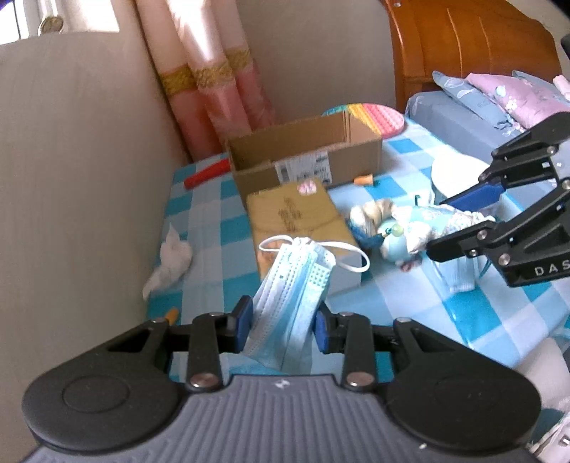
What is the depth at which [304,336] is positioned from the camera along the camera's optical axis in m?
0.129

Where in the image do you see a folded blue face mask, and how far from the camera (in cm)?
[297,285], 13.6 cm

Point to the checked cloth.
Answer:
[409,313]

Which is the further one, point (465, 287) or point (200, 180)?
point (200, 180)

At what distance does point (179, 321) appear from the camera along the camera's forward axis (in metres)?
0.284

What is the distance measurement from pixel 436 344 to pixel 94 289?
281 millimetres

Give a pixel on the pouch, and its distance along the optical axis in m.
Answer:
[427,222], 0.160 m

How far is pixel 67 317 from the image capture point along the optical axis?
166 millimetres

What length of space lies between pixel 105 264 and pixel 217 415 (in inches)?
10.64

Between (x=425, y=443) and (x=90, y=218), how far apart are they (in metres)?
0.318

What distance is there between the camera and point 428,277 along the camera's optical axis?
25.5 centimetres

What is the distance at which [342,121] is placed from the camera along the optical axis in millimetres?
453

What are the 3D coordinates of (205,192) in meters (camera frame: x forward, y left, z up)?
(0.465, 0.139, 0.085)

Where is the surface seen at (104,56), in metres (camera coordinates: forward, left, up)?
(0.278, 0.288, 0.297)

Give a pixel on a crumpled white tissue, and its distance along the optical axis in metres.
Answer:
[171, 259], 0.320 metres

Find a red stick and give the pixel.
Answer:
(206,173)

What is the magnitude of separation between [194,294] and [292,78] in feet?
3.619

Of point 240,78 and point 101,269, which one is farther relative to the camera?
point 240,78

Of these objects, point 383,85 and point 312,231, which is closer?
point 312,231

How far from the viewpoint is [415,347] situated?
7.3 cm

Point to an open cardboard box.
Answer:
(303, 156)

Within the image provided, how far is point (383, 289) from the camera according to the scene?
261mm

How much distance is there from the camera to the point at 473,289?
22.7 centimetres
